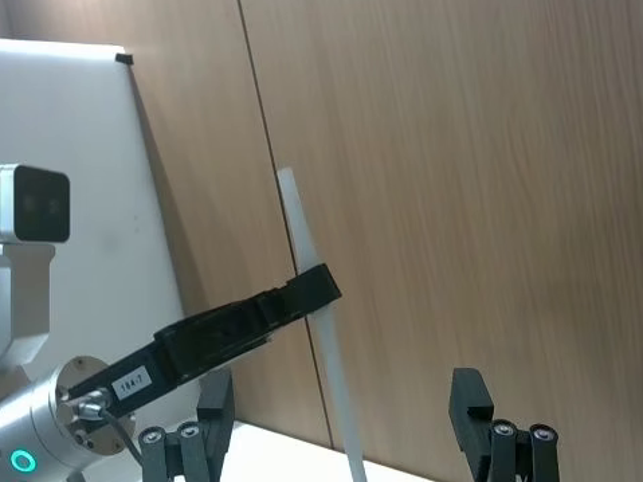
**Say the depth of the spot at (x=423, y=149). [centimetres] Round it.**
53 centimetres

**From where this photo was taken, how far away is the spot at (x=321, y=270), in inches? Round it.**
10 inches

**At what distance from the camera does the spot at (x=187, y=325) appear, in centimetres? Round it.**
22 centimetres

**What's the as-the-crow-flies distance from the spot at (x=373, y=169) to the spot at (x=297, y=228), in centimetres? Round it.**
35 centimetres

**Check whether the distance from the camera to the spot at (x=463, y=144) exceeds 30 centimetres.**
yep

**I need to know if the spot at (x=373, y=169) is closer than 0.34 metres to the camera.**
nope

